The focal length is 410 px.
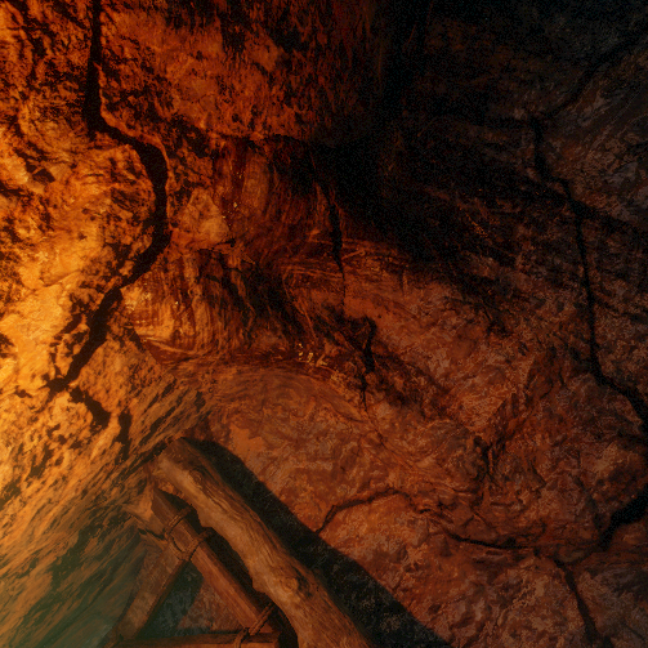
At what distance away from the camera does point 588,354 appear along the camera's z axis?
3.13m

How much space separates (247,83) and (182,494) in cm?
360

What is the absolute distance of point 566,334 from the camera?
3.20 metres

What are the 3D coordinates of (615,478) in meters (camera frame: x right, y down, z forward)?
(2.20, 1.16, 3.04)

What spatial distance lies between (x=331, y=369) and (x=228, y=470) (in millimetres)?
1663

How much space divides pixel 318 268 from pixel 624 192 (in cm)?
251

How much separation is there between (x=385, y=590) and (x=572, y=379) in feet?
8.03

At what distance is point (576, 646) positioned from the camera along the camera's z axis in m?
3.27

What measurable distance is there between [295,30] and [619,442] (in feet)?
11.8

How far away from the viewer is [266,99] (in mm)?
2421

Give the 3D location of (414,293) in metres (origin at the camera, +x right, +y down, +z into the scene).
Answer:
(0.77, -0.27, 3.40)

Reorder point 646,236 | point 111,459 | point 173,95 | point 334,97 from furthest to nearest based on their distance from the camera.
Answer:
point 111,459, point 646,236, point 334,97, point 173,95

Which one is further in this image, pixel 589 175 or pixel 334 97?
pixel 589 175

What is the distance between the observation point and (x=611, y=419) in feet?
9.92

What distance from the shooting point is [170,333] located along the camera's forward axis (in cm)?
295

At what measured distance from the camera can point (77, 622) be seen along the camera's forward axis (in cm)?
466

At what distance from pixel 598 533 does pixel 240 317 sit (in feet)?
10.4

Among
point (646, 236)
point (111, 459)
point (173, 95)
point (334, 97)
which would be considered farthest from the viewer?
point (111, 459)

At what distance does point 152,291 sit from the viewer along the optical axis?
272cm

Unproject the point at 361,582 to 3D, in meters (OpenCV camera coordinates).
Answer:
(0.35, 2.30, 3.87)

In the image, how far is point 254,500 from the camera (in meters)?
4.14

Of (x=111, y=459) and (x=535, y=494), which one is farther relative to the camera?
(x=111, y=459)
